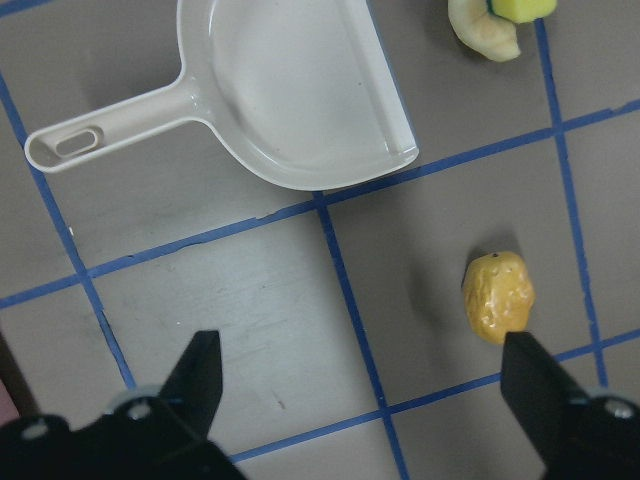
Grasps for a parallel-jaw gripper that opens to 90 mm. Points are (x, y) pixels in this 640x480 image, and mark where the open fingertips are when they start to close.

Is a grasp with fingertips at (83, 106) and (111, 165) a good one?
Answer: Yes

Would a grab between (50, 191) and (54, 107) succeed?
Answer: Yes

